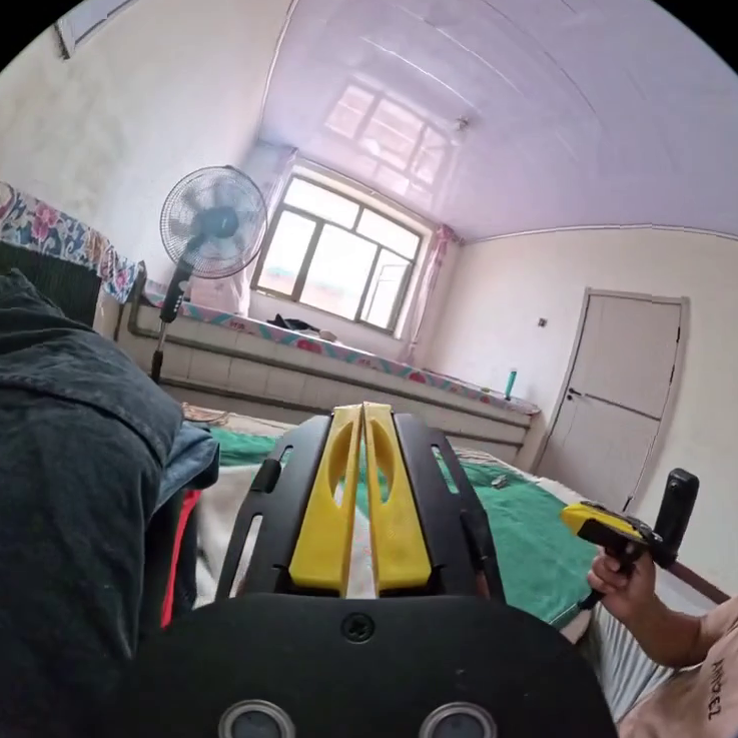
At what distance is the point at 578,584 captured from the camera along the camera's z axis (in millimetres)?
409

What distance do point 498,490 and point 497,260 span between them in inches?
145.96

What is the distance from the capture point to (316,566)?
5.8 cm

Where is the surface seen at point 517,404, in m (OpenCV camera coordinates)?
(1.472, 0.308, 2.555)

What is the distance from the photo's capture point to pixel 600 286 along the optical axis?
2335 mm

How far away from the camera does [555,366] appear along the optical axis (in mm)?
2623

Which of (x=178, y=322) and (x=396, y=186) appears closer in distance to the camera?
(x=178, y=322)

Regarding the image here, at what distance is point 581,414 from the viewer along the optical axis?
2228 millimetres

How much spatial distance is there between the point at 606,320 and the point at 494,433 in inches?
64.28

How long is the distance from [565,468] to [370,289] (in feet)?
11.090

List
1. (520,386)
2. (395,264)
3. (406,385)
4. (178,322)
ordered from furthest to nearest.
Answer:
(395,264) > (520,386) > (406,385) > (178,322)

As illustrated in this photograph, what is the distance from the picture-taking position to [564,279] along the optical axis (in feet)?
9.009

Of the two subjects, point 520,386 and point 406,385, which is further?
point 520,386

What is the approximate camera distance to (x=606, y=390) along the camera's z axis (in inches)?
81.18

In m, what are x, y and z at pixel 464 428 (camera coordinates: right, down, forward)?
(0.813, 0.485, 2.275)

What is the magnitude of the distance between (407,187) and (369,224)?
30.30 inches

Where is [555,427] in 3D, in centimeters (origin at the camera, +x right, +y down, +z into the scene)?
(189.2, 52.5, 244.1)

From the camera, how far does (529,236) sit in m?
3.302

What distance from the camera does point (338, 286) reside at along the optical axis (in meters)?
3.918

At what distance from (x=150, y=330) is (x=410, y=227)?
3.928 meters

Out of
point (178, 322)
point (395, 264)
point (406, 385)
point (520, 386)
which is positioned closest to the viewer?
point (178, 322)

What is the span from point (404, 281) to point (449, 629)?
4511mm

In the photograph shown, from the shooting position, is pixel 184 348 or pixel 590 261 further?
pixel 590 261
